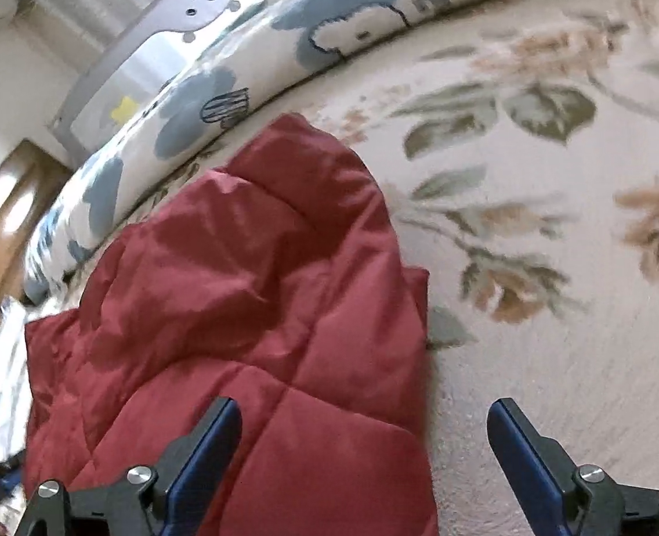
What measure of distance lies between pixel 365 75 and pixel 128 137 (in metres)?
0.573

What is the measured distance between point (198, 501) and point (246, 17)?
2.676ft

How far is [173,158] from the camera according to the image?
0.654 m

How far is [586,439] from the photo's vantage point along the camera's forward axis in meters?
0.111

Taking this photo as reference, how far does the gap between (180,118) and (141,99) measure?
92.5 cm

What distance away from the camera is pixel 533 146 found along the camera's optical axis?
0.731 feet

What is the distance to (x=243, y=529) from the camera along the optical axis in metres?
0.117

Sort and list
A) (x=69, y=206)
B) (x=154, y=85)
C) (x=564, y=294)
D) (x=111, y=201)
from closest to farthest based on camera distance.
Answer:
(x=564, y=294)
(x=111, y=201)
(x=69, y=206)
(x=154, y=85)

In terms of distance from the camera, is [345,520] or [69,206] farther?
[69,206]

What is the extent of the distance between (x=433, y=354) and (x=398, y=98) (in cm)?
29.2

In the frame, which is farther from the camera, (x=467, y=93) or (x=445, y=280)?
(x=467, y=93)

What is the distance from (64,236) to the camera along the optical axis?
2.737 feet

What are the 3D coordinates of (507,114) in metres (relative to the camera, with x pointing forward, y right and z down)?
(0.255, 0.146, -0.133)

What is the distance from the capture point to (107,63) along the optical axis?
1.078m

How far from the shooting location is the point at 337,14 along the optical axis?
479 mm

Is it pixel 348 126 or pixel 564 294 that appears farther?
pixel 348 126

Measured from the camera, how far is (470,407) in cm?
15.4

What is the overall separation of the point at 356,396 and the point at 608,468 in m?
0.118

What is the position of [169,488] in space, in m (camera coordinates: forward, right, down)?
(0.065, -0.039, 0.050)

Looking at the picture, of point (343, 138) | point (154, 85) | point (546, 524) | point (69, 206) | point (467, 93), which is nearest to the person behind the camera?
point (546, 524)

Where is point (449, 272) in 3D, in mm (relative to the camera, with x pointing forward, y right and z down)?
(207, 72, 2)

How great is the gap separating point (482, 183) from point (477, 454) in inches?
6.98

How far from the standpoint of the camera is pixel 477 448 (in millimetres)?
140
